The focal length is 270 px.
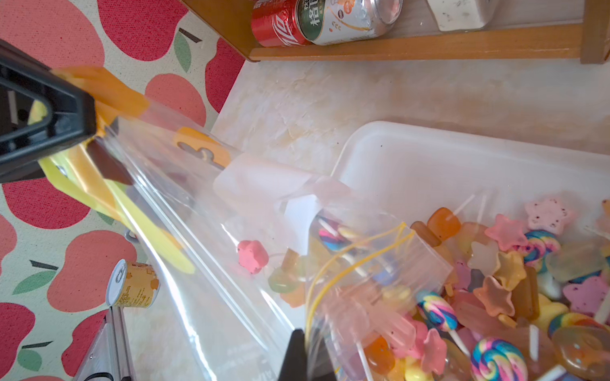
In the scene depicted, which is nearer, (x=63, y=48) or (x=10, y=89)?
(x=10, y=89)

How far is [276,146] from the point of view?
1.296 feet

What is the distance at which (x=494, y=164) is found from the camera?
0.669ft

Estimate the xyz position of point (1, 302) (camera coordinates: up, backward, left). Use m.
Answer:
(-0.195, -0.502, 0.568)

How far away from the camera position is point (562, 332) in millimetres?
130

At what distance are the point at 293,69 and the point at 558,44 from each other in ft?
1.060

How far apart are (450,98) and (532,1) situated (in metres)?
0.087

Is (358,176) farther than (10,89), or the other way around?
(358,176)

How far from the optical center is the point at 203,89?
1.917 feet

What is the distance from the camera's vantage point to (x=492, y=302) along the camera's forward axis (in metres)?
0.156

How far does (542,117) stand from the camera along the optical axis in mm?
197

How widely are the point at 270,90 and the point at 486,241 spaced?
0.378 meters

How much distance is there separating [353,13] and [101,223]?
0.593 metres

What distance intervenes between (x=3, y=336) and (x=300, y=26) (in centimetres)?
76.1

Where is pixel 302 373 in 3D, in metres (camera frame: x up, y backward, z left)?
(-0.046, -0.073, 0.001)

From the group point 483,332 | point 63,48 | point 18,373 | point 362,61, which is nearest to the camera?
point 483,332

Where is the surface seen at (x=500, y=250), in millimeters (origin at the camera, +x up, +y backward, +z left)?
(-35, -170, -122)

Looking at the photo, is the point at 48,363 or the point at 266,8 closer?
the point at 266,8

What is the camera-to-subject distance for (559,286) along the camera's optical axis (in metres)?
0.150

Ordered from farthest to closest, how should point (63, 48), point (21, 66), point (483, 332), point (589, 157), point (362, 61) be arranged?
1. point (63, 48)
2. point (362, 61)
3. point (589, 157)
4. point (483, 332)
5. point (21, 66)

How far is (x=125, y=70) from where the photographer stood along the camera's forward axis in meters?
0.496

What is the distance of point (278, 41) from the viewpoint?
39.3 cm

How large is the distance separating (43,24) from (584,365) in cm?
68.7
